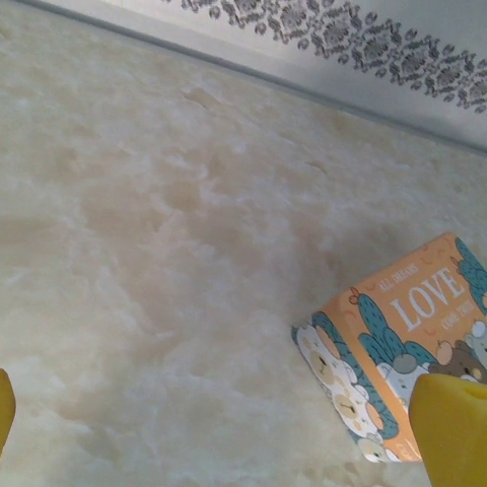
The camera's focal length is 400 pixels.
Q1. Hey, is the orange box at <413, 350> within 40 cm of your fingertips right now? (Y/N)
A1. Y

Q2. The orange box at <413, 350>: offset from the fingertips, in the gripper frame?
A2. 14.7 cm to the right; 12.2 cm down; 15.8 cm forward

